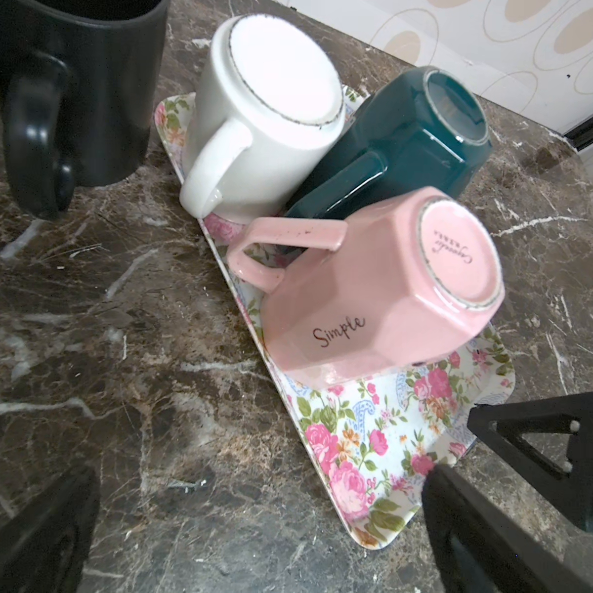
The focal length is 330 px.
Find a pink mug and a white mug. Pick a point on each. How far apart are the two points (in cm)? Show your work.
Pink mug: at (390, 291), depth ≈ 13.5 cm
White mug: at (268, 118), depth ≈ 16.4 cm
Gap across the image ≈ 9.4 cm
Depth gap = 16.4 - 13.5 = 2.9 cm
Straight-line distance = √(gap across the image² + depth gap²) = √(9.4² + 2.9²) = 9.8 cm
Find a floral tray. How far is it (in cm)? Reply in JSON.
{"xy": [380, 427], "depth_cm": 23.0}
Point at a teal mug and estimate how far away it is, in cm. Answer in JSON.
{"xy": [416, 141], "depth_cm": 16.1}
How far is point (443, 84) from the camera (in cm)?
17.1
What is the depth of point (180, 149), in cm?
23.2
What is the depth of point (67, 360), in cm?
16.9
